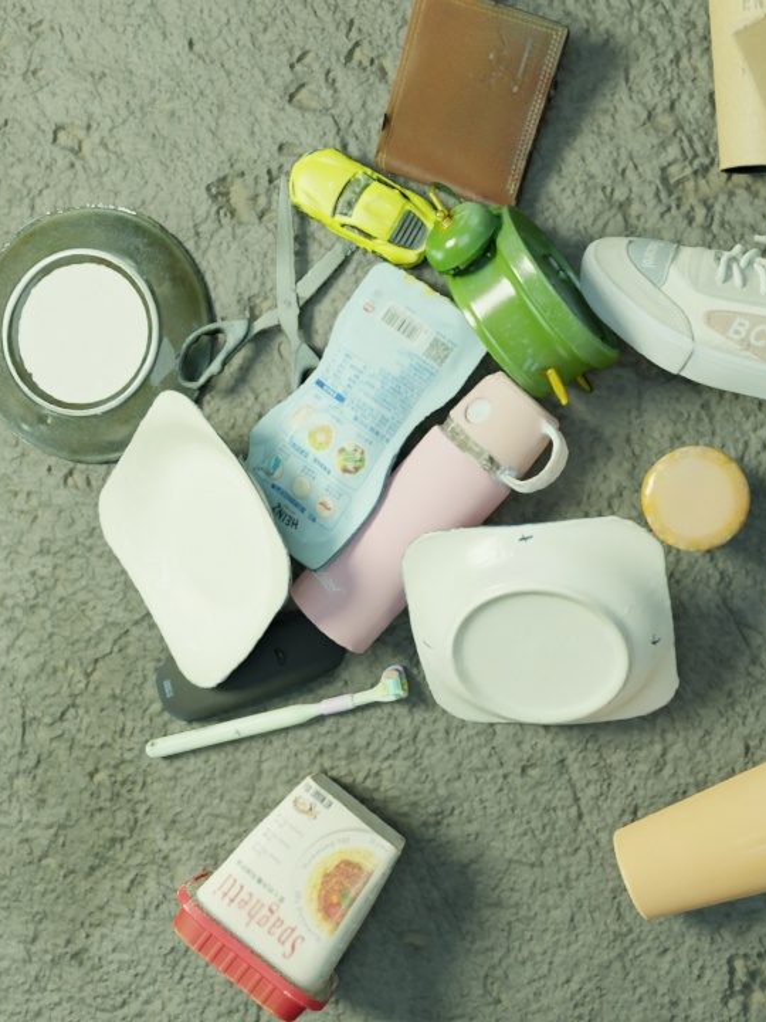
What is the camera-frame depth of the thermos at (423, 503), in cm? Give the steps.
Edges: (317, 629), (541, 405)
Real size across the line of sight ≈ 20.2 cm
Apparent size = √((541 - 317)² + (629 - 405)²) = 317 px
Focal length ≈ 1300 px
Distance = focal length × real size / apparent size = 1300 × 20.2 / 317 = 82.8 cm
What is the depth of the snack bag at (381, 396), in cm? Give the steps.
Edges: (446, 297), (277, 527)
Real size across the line of sight ≈ 18.4 cm
Apparent size = √((446 - 277)² + (527 - 297)²) = 285 px
Distance = focal length × real size / apparent size = 1300 × 18.4 / 285 = 83.9 cm
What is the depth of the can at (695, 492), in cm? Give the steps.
Edges: (640, 498), (750, 498)
Real size across the line of sight ≈ 6.6 cm
Apparent size = 750 - 640 = 110 px
Distance = focal length × real size / apparent size = 1300 × 6.6 / 110 = 78.0 cm
